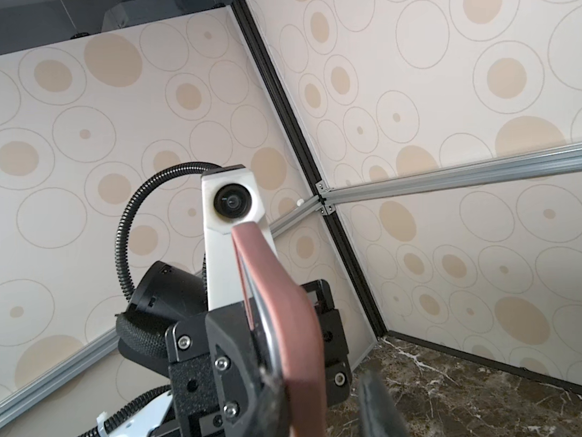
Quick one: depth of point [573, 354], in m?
0.645m.

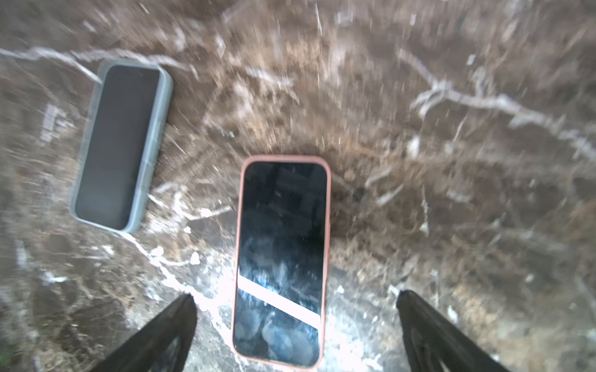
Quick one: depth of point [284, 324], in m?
0.161m.

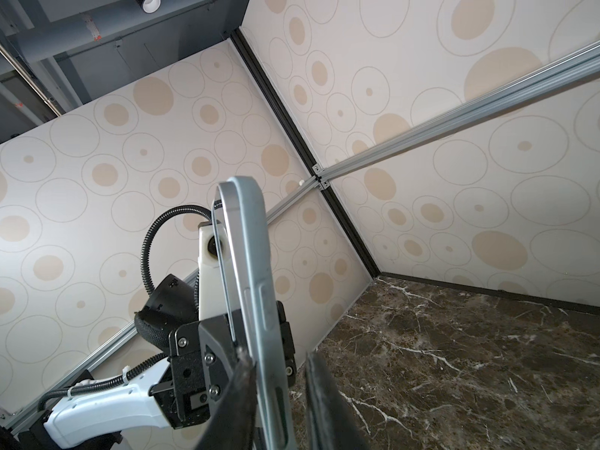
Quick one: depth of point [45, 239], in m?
0.565m.

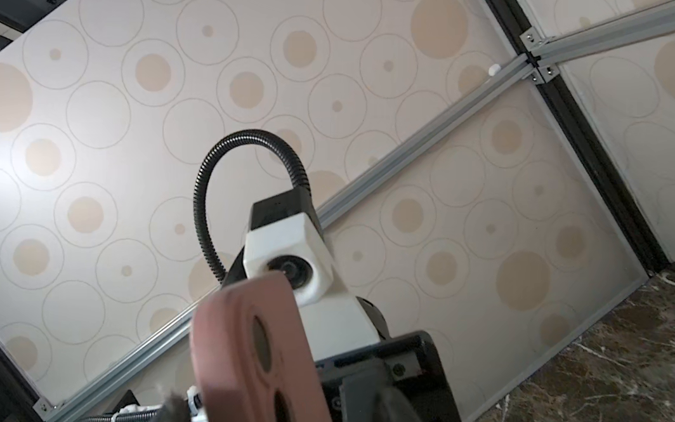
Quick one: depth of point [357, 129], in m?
0.748m.

